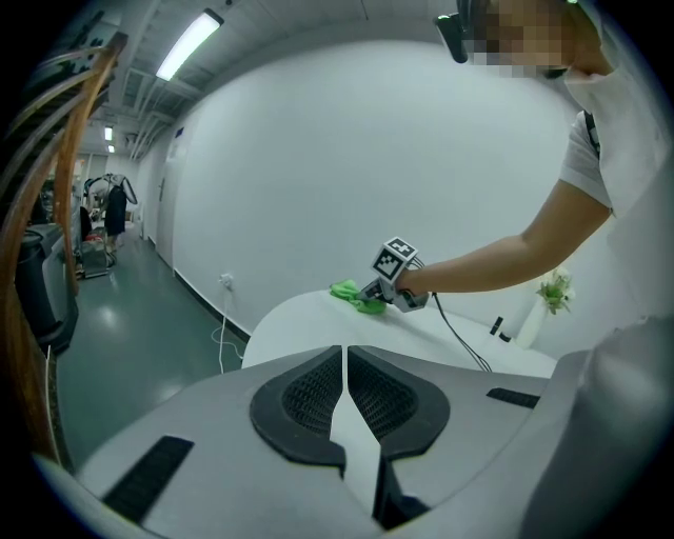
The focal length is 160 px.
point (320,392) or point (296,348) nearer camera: point (320,392)
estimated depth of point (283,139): 27.4 inches
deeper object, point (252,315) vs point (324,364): point (252,315)
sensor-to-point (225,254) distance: 37.9 inches
